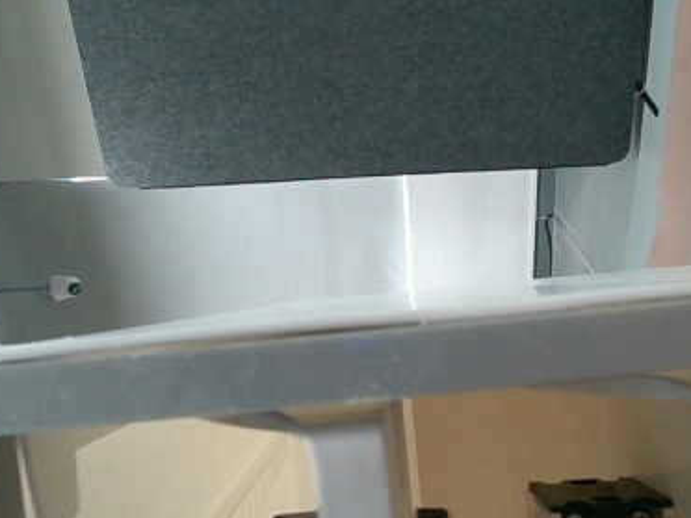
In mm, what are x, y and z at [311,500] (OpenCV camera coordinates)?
(-14, 100, 296)

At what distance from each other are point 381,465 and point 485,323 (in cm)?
2.7

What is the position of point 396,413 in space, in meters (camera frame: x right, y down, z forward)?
(0.009, 0.026, 0.118)

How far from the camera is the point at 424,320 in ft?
0.340

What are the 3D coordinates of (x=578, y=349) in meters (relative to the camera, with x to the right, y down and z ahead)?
(0.034, 0.013, 0.102)

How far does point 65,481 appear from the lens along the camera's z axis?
14.1 cm

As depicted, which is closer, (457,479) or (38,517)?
(38,517)

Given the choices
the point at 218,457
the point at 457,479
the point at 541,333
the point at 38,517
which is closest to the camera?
the point at 541,333

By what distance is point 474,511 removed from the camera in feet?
0.654

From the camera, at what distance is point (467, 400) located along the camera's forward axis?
0.199 m

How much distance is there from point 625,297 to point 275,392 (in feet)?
0.174

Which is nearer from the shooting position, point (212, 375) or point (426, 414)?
point (212, 375)

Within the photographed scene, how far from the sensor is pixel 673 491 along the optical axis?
153 mm

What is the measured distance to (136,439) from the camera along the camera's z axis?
0.597ft

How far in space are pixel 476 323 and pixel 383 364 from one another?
0.015 metres

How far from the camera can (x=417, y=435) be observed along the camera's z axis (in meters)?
0.202

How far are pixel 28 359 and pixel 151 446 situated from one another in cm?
9.2

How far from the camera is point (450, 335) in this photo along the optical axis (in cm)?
10.2

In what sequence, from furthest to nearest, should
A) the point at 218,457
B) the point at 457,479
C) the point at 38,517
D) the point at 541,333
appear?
the point at 218,457 > the point at 457,479 > the point at 38,517 > the point at 541,333

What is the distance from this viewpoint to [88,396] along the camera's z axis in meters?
0.107

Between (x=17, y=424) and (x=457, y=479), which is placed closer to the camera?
(x=17, y=424)

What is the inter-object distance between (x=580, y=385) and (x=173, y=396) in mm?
61
